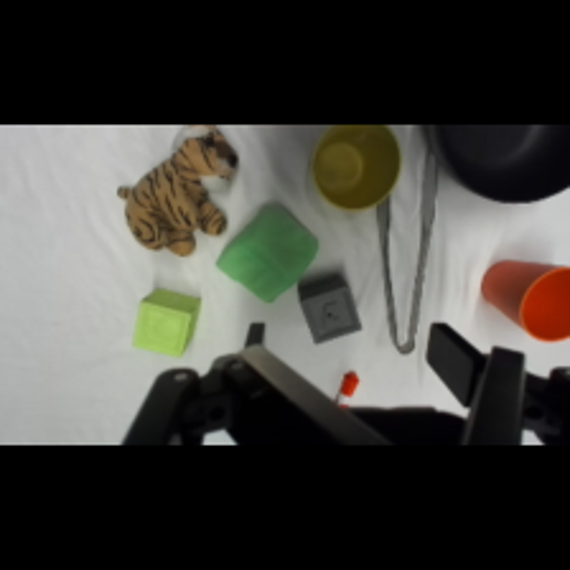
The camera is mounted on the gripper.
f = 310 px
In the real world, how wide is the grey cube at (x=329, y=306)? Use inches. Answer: 2.1 inches
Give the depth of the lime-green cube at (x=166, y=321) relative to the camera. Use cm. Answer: 33.7 centimeters
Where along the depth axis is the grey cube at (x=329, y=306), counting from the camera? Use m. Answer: 0.337 meters
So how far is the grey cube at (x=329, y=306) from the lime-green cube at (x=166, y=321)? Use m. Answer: 0.179 meters
